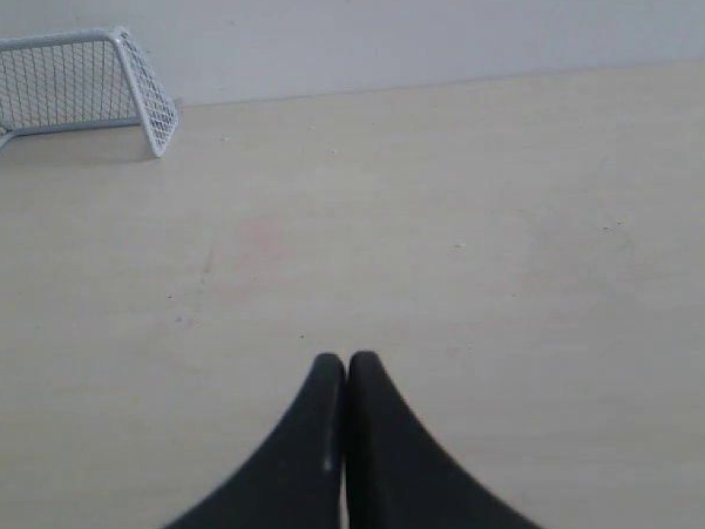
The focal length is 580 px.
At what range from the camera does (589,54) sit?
2.038ft

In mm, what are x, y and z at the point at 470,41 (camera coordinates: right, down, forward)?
(128, -242, 620)

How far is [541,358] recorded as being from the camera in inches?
13.04

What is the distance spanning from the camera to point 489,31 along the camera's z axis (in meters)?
0.61

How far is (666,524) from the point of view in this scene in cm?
25.5

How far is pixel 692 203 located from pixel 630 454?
23.1cm

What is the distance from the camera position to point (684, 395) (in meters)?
0.30

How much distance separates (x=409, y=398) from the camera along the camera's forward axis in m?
0.32

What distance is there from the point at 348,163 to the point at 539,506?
341mm

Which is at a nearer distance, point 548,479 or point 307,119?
point 548,479

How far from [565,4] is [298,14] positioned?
27.9 centimetres

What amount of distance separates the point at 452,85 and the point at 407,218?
0.864 ft

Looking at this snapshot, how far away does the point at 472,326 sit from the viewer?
355mm

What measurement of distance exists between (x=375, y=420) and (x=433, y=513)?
0.02 m

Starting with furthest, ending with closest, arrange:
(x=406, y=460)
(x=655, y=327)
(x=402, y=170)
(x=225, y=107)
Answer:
1. (x=225, y=107)
2. (x=402, y=170)
3. (x=655, y=327)
4. (x=406, y=460)

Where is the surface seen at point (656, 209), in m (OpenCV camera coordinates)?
(0.223, -0.041, 0.426)

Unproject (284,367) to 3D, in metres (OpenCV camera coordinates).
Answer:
(-0.040, 0.061, 0.345)

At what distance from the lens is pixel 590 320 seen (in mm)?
349

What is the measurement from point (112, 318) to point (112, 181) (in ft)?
0.67

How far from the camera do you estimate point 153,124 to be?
57.6 centimetres

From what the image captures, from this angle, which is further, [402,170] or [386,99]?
[386,99]

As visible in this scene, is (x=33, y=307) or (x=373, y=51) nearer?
(x=33, y=307)

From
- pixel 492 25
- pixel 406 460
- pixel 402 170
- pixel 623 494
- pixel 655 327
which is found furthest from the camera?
pixel 492 25
